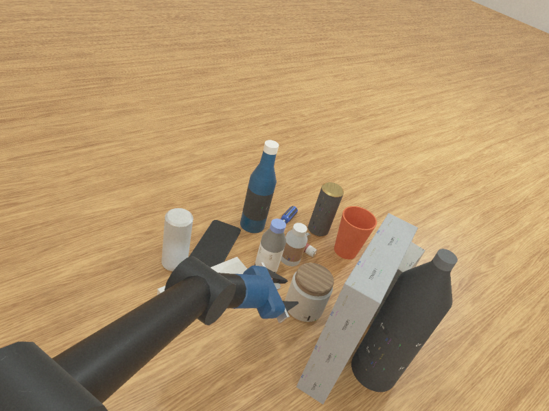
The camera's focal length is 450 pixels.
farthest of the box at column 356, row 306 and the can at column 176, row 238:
the can
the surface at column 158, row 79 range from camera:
155.6 cm
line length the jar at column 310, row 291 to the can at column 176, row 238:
27.3 cm
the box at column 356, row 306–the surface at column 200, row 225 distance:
51.9 cm
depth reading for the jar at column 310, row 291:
84.3 cm
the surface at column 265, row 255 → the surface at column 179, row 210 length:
19.6 cm
